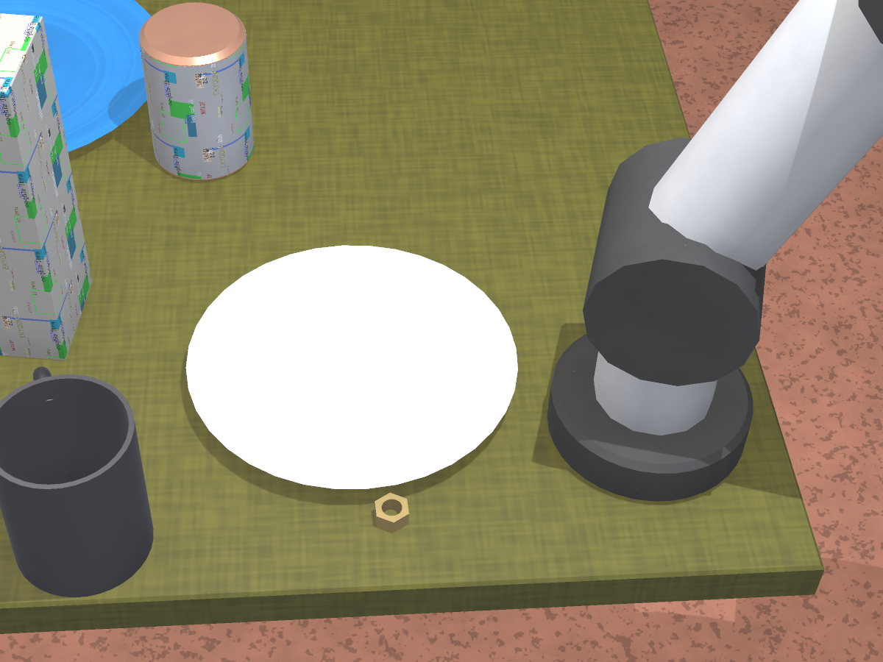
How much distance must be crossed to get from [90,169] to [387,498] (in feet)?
1.248

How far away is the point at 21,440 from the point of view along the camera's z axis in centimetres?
83.3

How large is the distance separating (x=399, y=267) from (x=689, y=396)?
9.46 inches

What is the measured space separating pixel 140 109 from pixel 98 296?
20.4 cm

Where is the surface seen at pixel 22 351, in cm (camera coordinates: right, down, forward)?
(-27.1, 1.3, 95.6)

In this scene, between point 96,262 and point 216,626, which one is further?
point 216,626

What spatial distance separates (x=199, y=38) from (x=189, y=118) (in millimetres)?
57

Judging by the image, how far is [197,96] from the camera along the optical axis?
1.029 metres

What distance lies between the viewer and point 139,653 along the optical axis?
4.944 feet

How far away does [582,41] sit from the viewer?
1228mm

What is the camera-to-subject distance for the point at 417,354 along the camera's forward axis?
97.0 cm

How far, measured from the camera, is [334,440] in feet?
3.011

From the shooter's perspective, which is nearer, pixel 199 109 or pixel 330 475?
pixel 330 475

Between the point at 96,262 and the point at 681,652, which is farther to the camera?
the point at 681,652

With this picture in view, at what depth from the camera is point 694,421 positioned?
2.932 ft

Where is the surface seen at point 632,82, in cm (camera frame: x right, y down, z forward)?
(15.4, -20.0, 119.1)

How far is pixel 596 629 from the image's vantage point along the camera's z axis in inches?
60.89
